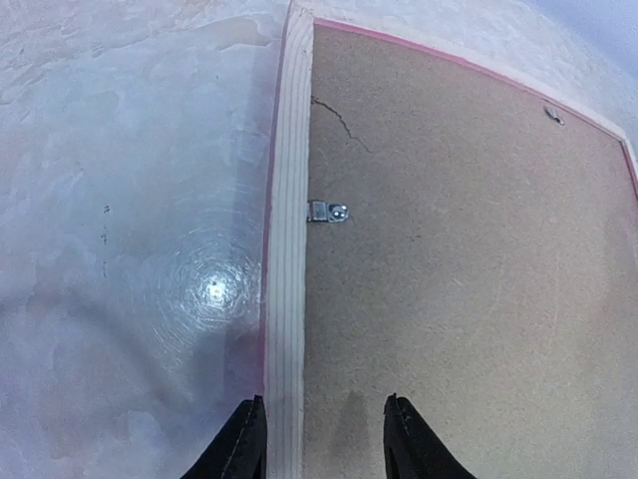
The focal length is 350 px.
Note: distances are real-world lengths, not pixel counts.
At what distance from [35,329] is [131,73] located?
0.434 feet

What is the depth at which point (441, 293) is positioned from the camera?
0.487 feet

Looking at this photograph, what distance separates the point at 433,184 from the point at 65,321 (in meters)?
0.176

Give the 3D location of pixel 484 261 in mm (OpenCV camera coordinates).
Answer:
(80, 11, 159)

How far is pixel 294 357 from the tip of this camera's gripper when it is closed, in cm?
3.4

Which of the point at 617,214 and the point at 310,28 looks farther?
the point at 617,214

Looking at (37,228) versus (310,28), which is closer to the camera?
(37,228)

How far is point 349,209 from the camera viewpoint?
147 mm

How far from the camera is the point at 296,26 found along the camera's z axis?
0.161m

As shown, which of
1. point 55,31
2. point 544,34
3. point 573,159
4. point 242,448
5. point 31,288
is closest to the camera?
point 242,448

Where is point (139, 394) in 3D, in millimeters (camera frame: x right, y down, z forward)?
(-71, 61, 117)

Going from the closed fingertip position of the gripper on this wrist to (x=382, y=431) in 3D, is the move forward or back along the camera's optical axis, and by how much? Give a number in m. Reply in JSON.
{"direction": "forward", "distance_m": 0.031}

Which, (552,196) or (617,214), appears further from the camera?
(617,214)

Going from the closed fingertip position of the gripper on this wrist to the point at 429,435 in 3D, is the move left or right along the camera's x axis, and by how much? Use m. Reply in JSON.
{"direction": "right", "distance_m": 0.024}

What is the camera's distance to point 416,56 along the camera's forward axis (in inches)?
7.31

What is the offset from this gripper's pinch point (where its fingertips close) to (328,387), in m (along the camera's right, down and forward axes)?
(0.002, 0.005, 0.032)

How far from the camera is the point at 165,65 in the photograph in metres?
0.157

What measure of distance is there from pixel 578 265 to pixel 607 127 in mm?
171

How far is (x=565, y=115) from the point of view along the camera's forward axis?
8.63 inches

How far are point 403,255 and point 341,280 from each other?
1.19 inches

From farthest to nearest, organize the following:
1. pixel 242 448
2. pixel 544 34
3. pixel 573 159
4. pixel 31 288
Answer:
pixel 544 34, pixel 573 159, pixel 31 288, pixel 242 448

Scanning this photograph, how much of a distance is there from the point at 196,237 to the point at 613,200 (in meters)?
0.296

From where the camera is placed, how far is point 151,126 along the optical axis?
0.482 ft

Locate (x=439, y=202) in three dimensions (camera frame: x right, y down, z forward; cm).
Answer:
(5.7, -1.8, 16.0)

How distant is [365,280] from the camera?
0.463ft

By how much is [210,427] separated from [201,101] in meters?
0.146

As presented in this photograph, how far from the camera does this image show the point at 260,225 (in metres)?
0.149
